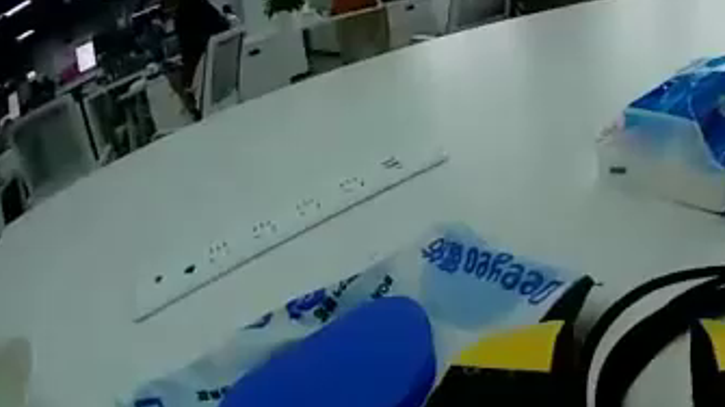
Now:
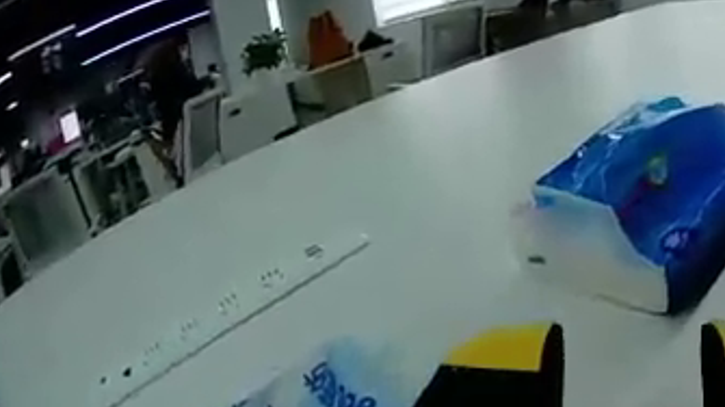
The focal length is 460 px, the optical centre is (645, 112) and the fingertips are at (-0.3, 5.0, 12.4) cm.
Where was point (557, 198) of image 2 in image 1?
[646, 118]
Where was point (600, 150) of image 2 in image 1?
[685, 84]
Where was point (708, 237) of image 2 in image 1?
out of view
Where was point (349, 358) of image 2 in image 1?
[468, 234]
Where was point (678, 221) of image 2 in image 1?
out of view
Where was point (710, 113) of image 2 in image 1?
out of view
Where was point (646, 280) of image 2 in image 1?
[714, 184]
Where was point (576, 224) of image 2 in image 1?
[661, 138]
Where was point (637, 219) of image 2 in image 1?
[712, 137]
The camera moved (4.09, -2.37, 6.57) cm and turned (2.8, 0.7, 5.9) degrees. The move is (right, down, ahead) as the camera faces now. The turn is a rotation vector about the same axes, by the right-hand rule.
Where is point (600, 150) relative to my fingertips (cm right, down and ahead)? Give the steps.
Match in image 1: (685, 84)
Lens distortion: small
Corrected for the turn = (685, 84) rotated by (-2.8, -0.7, -5.9) degrees = (677, 103)
Shift in x = 677 - 600 = 77 px
Pixels from centre = 677 - 645 = 32 px
Depth = (focal length * move right - pixels from centre * move ahead) / shift = (460 * 4.09 - 32 * 6.57) / 77 = (1881.4 - 210.24) / 77 = 1671.16 / 77 = 21.7 cm
Right of the camera = (x - centre x) * depth / focal length = (600 - 645) * 21.7 / 460 = -2.1 cm
Down from the camera = (y - centre y) * depth / focal length = (150 - 112) * 21.7 / 460 = 1.8 cm
From the fingertips = (right, down, depth) - fingertips = (-2.1, 1.8, 21.7) - (-0.3, 5.0, 12.4) = (-1.8, -3.2, 9.3) cm
Would closing now pinch that exact spot? no
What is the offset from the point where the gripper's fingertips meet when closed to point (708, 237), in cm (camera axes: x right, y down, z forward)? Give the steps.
Match in image 1: out of view, so can't triangulate
Depth by eye ~ 21.7 cm
Right of the camera ~ 3.1 cm
Down from the camera ~ 6.1 cm
From the fingertips = (right, down, depth) - fingertips = (3.1, 6.1, 21.7) - (-0.3, 5.0, 12.4) = (3.4, 1.1, 9.3) cm
Would closing now pinch that exact spot? no
